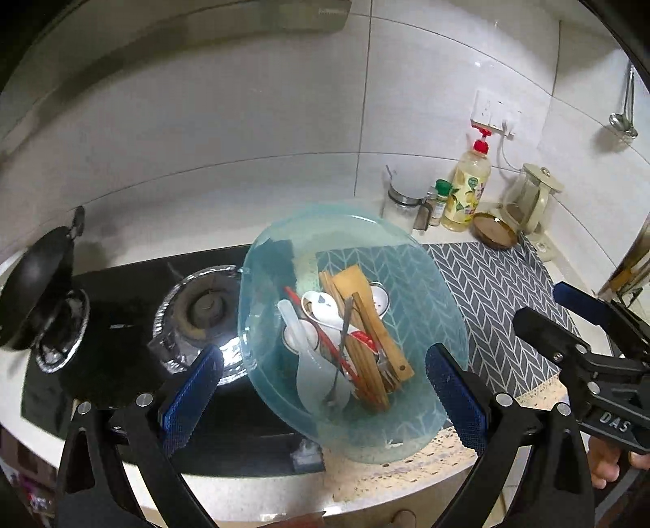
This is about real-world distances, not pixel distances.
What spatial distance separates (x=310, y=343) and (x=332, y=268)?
0.160 meters

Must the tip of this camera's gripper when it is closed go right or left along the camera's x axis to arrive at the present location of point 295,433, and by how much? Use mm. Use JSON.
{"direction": "left", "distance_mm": 36}

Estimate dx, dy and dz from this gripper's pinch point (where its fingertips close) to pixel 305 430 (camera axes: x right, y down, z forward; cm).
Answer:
(-1.5, 9.1, 4.5)

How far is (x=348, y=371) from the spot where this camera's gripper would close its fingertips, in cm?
20.1

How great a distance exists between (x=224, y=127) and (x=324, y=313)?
0.377 meters

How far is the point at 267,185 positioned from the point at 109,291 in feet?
1.391

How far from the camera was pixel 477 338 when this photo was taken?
1.187 ft

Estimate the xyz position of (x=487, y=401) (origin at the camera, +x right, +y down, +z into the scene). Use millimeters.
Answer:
(56, 43, 64)

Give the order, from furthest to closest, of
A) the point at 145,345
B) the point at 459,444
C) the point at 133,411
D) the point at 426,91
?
the point at 426,91
the point at 145,345
the point at 459,444
the point at 133,411

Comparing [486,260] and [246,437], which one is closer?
[246,437]

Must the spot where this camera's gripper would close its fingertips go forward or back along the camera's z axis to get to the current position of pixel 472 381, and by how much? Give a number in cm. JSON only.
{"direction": "back", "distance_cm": 5.5}

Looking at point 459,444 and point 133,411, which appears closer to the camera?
point 133,411

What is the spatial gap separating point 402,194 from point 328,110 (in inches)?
8.61

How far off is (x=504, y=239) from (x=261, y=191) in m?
0.616

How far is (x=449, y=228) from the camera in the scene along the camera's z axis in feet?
1.853

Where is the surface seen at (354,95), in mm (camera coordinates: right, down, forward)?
(56, -335, 377)

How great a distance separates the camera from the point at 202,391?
3.29 inches

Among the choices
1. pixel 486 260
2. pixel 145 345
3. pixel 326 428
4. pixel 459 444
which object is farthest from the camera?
pixel 486 260

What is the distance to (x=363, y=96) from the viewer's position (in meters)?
0.380

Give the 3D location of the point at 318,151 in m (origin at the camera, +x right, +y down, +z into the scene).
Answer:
(-0.012, -0.247, 0.456)

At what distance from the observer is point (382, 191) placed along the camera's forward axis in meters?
0.552

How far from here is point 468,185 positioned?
1.531ft

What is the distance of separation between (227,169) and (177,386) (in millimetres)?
468

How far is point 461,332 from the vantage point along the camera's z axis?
25.4 cm

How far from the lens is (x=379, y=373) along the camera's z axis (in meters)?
0.311

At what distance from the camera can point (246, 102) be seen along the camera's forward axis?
35.2cm
